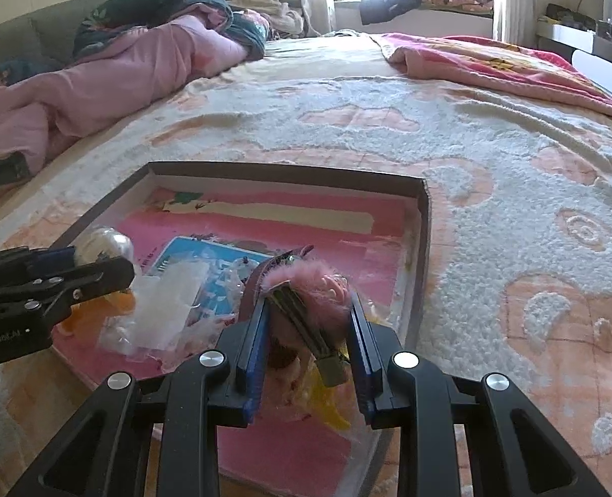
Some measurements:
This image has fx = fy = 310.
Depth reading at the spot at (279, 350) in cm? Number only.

12.3

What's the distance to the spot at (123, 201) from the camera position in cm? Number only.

29.6

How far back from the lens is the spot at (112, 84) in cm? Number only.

58.0

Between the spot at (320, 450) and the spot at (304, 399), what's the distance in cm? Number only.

4.4

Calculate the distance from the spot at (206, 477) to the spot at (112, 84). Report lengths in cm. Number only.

84.0

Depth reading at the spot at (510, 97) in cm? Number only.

46.9

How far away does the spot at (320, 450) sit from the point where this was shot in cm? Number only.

12.8

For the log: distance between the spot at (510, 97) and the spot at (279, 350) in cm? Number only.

64.9

